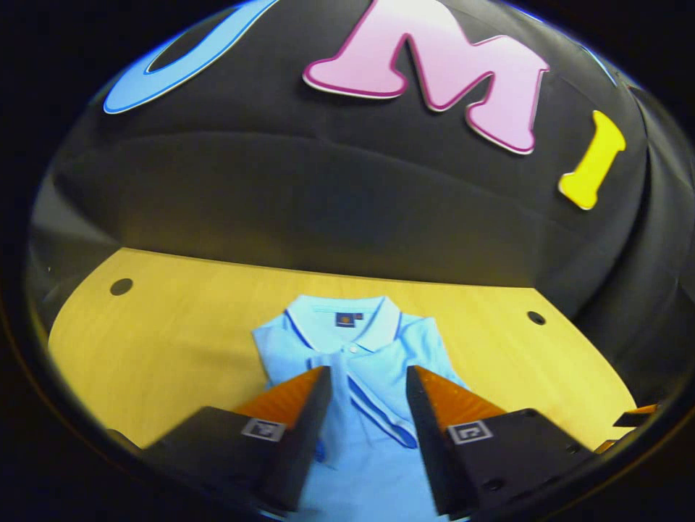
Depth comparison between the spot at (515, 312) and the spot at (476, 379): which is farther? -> the spot at (515, 312)
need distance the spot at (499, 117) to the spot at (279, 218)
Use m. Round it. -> about 0.36 m
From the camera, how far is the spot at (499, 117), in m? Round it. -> about 0.22 m
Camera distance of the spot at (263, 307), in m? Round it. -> about 0.31 m
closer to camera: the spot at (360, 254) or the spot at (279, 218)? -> the spot at (279, 218)
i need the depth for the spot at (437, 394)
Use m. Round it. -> about 0.10 m
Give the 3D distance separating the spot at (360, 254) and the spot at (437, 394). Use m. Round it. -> about 0.30 m
